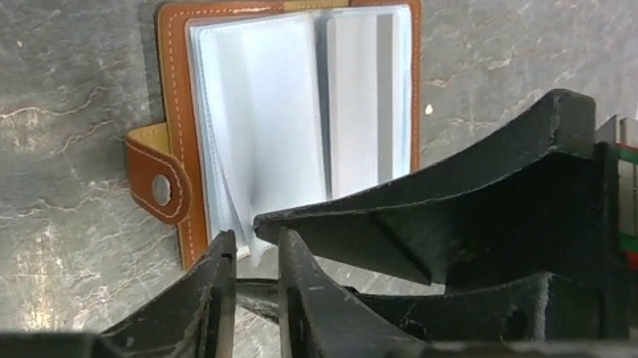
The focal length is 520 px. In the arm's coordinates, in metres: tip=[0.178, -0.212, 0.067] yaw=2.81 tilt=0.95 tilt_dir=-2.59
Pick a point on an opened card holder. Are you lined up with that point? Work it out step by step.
Opened card holder: pixel (173, 73)
Going straight down, the gripper lands at: (149, 210)
Error right in the image ~ 0.007 m
Error up in the image ~ 0.050 m
Image right, in the arm's axes = (cos(yaw), sin(yaw)) = (cos(2.81), sin(2.81)) = (-0.946, 0.326)
Image up, in the arm's axes = (-sin(yaw), cos(yaw)) = (-0.326, -0.946)
Move = error right * image right + error up * image up = 0.007 * (-0.946, 0.326) + 0.050 * (-0.326, -0.946) = (-0.023, -0.045) m
Goal = tip + move = (0.178, -0.212) + (-0.023, -0.045) = (0.155, -0.257) m
Length of the move = sqrt((-0.023)**2 + (-0.045)**2) = 0.051 m
Lined up (within 0.02 m)? 0.051 >= 0.02, so no
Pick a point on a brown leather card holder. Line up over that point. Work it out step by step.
Brown leather card holder: pixel (288, 113)
Going straight down, the gripper lands at: (149, 210)
Error right in the image ~ 0.061 m
Error up in the image ~ 0.034 m
Image right, in the arm's axes = (cos(yaw), sin(yaw)) = (cos(2.81), sin(2.81)) = (-0.946, 0.326)
Image up, in the arm's axes = (-sin(yaw), cos(yaw)) = (-0.326, -0.946)
Move = error right * image right + error up * image up = 0.061 * (-0.946, 0.326) + 0.034 * (-0.326, -0.946) = (-0.069, -0.012) m
Goal = tip + move = (0.178, -0.212) + (-0.069, -0.012) = (0.109, -0.224) m
Length of the move = sqrt((-0.069)**2 + (-0.012)**2) = 0.070 m
Lined up before the move (within 0.02 m)? 0.070 >= 0.02, so no
